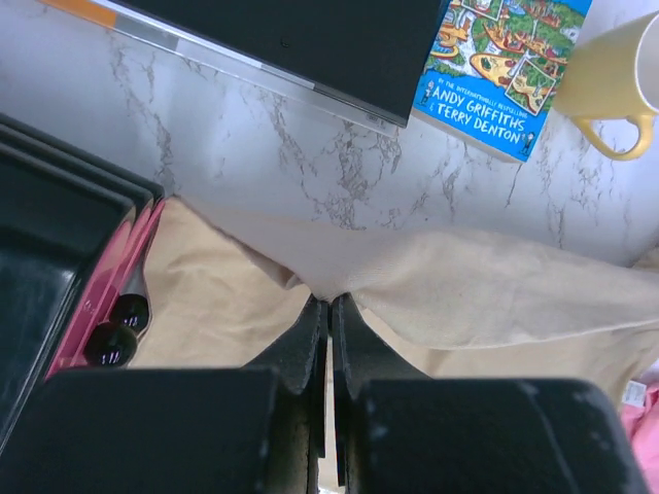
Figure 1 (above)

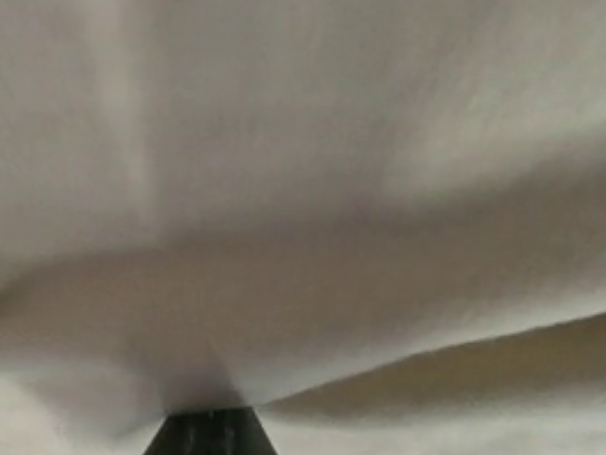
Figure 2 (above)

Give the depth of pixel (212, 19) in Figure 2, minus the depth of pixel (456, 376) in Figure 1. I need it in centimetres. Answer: -34 centimetres.
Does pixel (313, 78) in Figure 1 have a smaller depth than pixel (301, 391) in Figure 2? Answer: No.
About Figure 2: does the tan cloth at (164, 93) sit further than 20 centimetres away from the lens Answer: No.
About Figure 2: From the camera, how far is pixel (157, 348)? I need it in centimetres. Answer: Around 13 centimetres.
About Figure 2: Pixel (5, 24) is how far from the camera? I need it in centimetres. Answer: Around 9 centimetres.
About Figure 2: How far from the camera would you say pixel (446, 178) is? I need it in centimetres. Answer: Around 11 centimetres.
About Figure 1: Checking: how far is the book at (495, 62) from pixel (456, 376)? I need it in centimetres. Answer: Around 31 centimetres.
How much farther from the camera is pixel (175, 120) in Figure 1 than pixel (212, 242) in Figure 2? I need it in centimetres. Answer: 20 centimetres.
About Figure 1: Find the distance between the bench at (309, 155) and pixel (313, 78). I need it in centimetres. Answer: Around 7 centimetres.
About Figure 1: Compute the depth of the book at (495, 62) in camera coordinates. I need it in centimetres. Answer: Around 36 centimetres.
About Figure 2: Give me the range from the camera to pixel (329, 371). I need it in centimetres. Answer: Around 13 centimetres.
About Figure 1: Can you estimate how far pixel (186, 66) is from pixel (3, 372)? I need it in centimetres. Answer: Around 25 centimetres.
